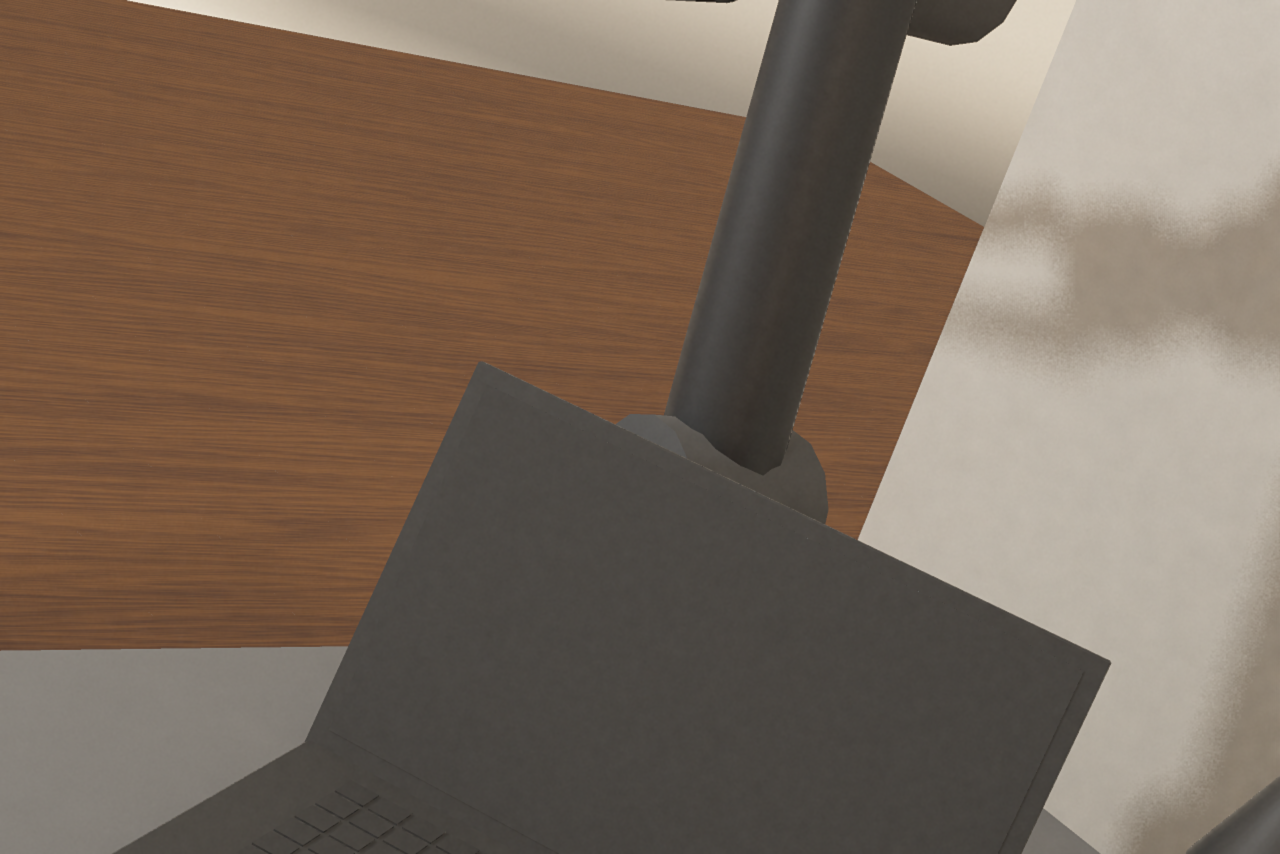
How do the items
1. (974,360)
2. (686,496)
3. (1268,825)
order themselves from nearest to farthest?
(1268,825) → (686,496) → (974,360)

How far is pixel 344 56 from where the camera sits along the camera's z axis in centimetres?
588.8

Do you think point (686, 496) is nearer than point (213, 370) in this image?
Yes

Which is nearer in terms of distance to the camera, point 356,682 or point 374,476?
point 356,682

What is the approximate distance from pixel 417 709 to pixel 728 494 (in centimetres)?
18.6

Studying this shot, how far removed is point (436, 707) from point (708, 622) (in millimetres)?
142

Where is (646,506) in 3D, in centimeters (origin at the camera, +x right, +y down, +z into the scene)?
(0.3, 3.8, 115.3)

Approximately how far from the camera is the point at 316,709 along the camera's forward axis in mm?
1249

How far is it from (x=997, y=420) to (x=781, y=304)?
14.08 inches

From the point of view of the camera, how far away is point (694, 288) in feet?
16.286

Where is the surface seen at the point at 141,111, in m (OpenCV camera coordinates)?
(-0.983, -0.622, 4.772)

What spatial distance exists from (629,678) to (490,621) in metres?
0.075

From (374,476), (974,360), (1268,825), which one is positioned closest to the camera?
(1268,825)

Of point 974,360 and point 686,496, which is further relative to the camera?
point 974,360

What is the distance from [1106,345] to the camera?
4.700 ft

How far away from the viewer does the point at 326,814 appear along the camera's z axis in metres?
1.127

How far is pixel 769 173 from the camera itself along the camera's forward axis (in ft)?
3.815

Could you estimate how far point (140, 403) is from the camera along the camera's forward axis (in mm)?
3343

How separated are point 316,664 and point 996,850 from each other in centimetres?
39.6

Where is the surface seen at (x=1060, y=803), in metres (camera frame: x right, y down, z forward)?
(0.251, 0.224, 1.441)

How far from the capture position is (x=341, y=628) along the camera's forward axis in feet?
9.498

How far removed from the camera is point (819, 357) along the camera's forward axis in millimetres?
4796

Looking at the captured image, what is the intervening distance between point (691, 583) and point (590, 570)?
50 mm
